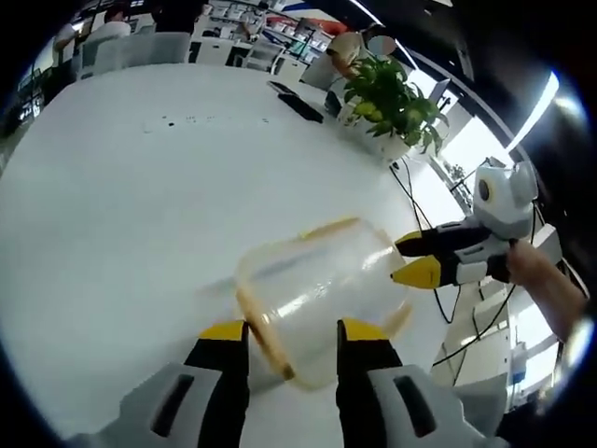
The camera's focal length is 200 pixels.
Estimate how far from the lens the surface at (x=279, y=231) is. No need to be exact. Answer in a sentence. -> The surface at (x=279, y=231) appears at a camera distance of 24 cm.
Quick one: the surface at (x=288, y=94) nearer the lens than the surface at (x=224, y=216)? -> No.
Work out how far the surface at (x=178, y=280) is from the camera's viewpoint. No need to be exact. Answer in a sentence. -> The camera's distance to the surface at (x=178, y=280) comes out to 16 cm.
Camera distance of the surface at (x=398, y=105)? No need to be exact. Answer in a sentence. -> The distance between the lens and the surface at (x=398, y=105) is 43 cm.
Judging from the image, how far is the surface at (x=224, y=216) from the surface at (x=398, y=105)? No need to be exact. Answer in a sentence. -> The direct distance between the surface at (x=224, y=216) and the surface at (x=398, y=105) works out to 56 cm.
What's nearer the camera in this picture, the surface at (x=150, y=117) or the surface at (x=198, y=99)? Answer in a sentence. -> Weighing the surface at (x=150, y=117) against the surface at (x=198, y=99) for camera distance, the nearer is the surface at (x=150, y=117).
How far off is the surface at (x=150, y=117) from the surface at (x=178, y=280)? No need to be exact. Answer in a sentence. -> Measured in 3D, the distance from the surface at (x=178, y=280) to the surface at (x=150, y=117) is 32 cm.
